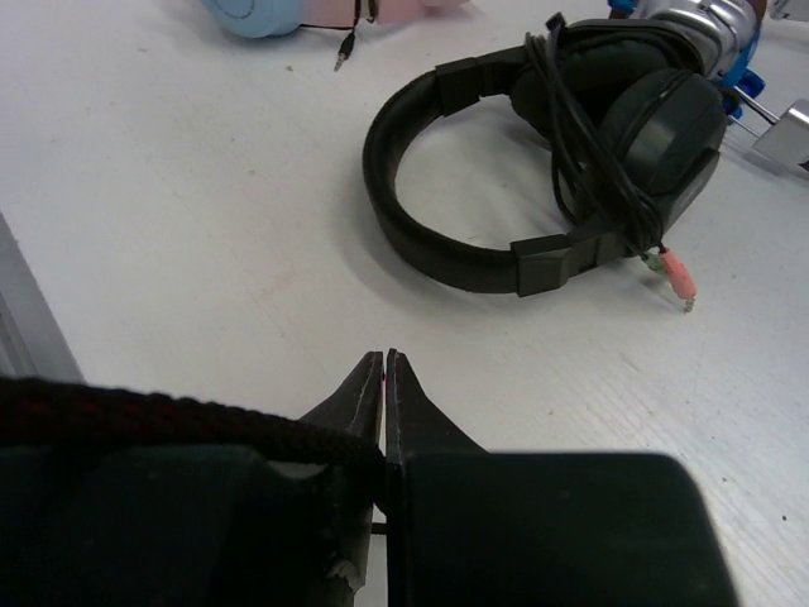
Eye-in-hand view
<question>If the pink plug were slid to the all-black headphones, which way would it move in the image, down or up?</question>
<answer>Up.</answer>
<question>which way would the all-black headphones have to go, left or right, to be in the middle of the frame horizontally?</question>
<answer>Left.</answer>
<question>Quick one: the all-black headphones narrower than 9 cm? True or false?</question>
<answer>False.</answer>
